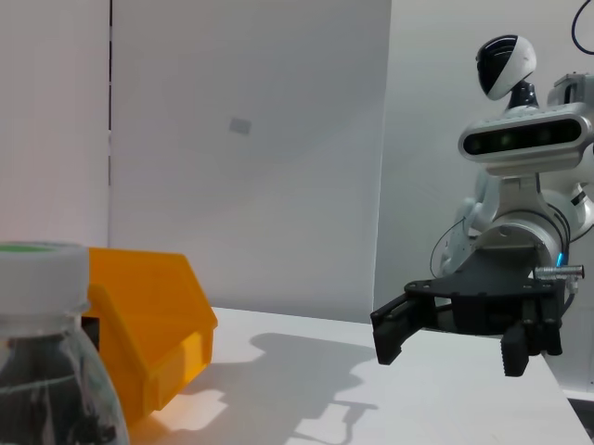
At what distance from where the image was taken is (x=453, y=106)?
2.68 m

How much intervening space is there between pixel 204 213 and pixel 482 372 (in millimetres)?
435

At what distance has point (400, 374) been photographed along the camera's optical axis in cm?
57.1

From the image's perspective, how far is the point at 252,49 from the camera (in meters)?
0.80

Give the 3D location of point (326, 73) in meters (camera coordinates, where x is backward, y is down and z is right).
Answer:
(-0.782, -0.209, 0.049)

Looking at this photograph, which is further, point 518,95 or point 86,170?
point 518,95

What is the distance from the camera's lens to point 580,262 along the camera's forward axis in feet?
5.95

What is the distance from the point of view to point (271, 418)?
461 millimetres

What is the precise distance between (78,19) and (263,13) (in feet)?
0.81

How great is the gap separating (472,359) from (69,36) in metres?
0.63

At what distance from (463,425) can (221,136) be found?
1.688 feet

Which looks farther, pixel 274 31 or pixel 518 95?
pixel 518 95

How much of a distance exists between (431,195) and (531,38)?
0.82m

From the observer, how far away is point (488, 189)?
5.777 ft

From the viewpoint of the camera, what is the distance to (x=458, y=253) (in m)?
1.80

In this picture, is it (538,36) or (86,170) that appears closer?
(86,170)

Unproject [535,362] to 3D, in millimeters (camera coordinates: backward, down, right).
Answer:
(-625, 151, 267)

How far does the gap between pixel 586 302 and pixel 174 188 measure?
1.52 meters

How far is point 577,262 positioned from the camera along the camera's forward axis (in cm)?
181.6

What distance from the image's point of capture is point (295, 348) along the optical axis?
25.06 inches

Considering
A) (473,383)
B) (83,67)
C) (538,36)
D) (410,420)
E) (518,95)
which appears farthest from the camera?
(538,36)

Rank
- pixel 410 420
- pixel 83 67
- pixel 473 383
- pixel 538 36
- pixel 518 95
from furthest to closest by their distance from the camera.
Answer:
1. pixel 538 36
2. pixel 518 95
3. pixel 83 67
4. pixel 473 383
5. pixel 410 420

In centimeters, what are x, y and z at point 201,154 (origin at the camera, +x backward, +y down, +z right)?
(-82.0, -10.3, -12.9)
